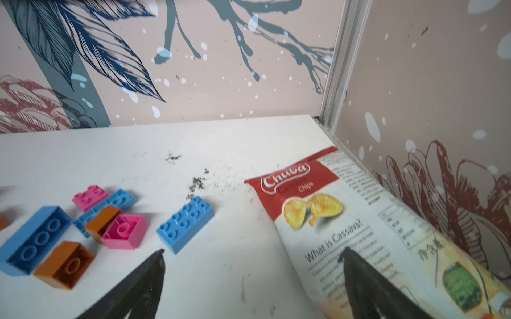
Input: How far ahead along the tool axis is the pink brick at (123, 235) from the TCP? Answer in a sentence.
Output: I'd say 8.9 cm.
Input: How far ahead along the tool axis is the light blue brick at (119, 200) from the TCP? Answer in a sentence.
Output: I'd say 14.7 cm.
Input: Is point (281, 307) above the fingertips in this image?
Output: No.
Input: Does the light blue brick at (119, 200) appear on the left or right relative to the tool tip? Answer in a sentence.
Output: It's left for the light blue brick at (119, 200).
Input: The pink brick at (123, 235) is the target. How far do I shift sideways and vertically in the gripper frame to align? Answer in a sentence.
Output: The in-plane displacement from the gripper axis to the pink brick at (123, 235) amounts to 15.2 cm to the left and 8.5 cm down.
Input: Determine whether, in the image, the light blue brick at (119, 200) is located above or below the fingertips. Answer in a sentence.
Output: The light blue brick at (119, 200) appears above the fingertips in the image.
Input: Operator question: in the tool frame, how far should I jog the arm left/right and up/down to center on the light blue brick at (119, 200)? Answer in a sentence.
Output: The gripper should go 19.4 cm to the left and 8.4 cm down.
